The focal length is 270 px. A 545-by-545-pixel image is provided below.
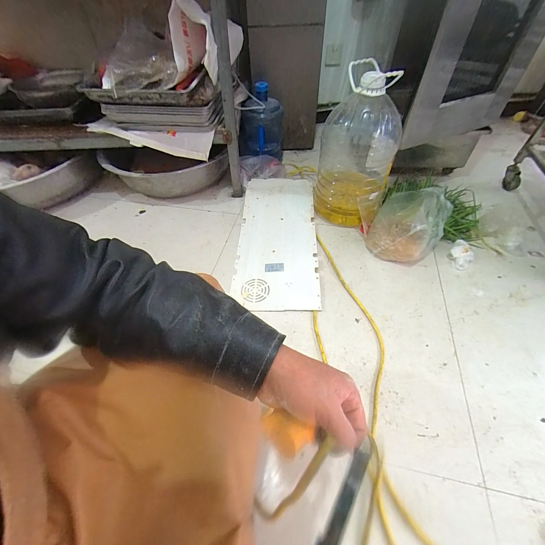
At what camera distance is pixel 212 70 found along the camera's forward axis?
36.96 inches

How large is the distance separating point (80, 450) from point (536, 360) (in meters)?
1.035

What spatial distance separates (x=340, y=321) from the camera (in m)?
0.868

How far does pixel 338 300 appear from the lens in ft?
2.993

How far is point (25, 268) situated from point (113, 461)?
24.3 centimetres

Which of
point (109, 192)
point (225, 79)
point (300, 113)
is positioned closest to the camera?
point (225, 79)

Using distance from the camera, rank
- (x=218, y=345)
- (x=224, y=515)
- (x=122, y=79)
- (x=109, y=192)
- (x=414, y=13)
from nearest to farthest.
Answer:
1. (x=218, y=345)
2. (x=224, y=515)
3. (x=414, y=13)
4. (x=122, y=79)
5. (x=109, y=192)

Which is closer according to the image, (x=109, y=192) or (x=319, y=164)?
(x=319, y=164)

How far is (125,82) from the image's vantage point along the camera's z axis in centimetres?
90.8

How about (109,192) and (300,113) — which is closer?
(109,192)

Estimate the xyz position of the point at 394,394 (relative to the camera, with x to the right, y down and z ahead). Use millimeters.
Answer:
(322, 322, 713)

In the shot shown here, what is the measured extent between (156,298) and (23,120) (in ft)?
4.397

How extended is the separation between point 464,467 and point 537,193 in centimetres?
117.9

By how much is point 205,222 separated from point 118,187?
0.511 metres

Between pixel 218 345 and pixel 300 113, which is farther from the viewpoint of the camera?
pixel 300 113

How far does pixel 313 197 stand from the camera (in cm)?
120.6

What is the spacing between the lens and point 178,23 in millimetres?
910

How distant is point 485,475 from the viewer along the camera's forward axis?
59.7 centimetres

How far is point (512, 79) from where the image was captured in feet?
3.024

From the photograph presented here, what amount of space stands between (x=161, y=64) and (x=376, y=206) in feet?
3.004

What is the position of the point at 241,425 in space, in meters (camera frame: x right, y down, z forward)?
(-0.054, 0.267, 0.471)

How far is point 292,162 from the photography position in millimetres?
1496

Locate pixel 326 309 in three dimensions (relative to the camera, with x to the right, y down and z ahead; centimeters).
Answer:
(18.1, 12.4, 89.5)
